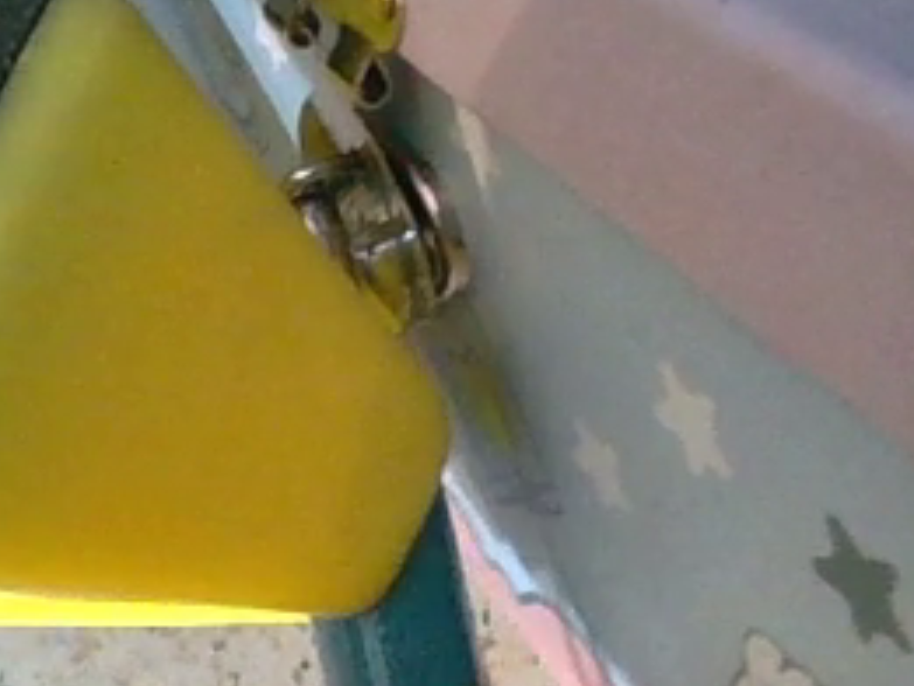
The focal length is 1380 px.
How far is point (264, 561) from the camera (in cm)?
8.0
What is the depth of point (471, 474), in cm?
11.0
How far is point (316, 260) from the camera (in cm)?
8.0
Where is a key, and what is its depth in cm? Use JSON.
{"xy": [411, 642], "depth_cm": 9.0}
